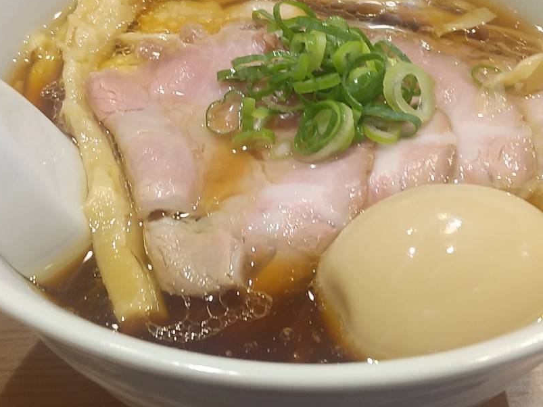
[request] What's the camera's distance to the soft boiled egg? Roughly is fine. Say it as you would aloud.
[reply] twenty centimetres
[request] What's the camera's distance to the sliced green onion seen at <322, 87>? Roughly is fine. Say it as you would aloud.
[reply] twenty-four centimetres
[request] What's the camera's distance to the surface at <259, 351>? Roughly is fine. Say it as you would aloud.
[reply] twenty-one centimetres
